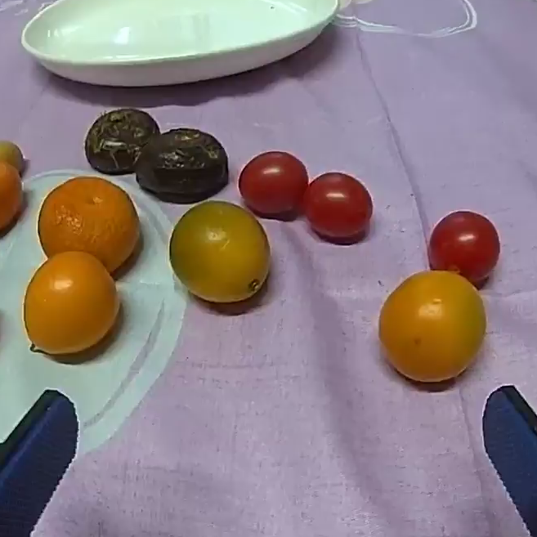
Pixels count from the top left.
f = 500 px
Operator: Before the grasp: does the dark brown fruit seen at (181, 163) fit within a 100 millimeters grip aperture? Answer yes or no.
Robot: yes
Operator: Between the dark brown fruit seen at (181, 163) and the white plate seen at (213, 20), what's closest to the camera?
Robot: the dark brown fruit
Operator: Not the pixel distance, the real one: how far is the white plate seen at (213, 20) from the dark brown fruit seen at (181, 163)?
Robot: 240 millimeters
